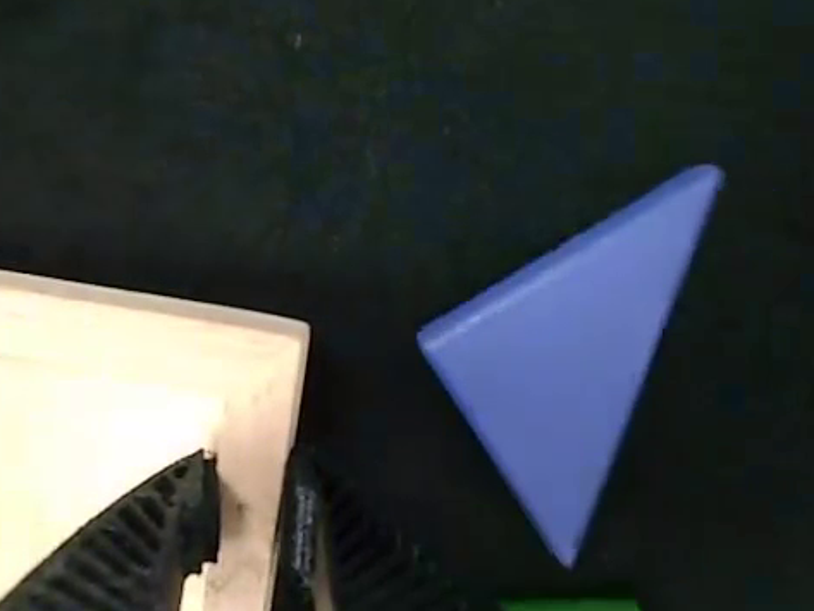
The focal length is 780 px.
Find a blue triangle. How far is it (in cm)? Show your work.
Pixel: (542, 358)
Edges: (472, 300), (646, 367)
Size in the image = sqrt((646 - 472)^2 + (367 - 300)^2) = 186 px
Physical size: about 2.9 cm
Distance from the camera = focal length * physical size / size in the image = 780 * 2.9 / 186 = 12.2 cm
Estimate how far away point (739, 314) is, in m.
0.12
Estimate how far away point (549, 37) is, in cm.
11.4
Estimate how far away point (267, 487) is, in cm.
12.4
